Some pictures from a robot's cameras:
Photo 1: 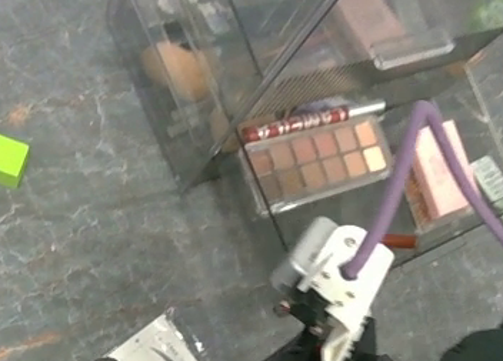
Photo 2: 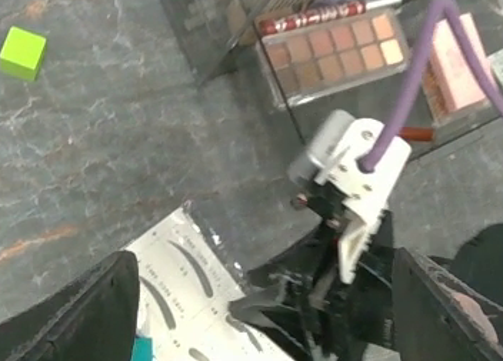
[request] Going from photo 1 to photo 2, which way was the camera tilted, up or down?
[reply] down
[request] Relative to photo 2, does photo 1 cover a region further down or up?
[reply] up
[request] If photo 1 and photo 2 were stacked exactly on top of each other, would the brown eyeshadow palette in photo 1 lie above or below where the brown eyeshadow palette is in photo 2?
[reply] below
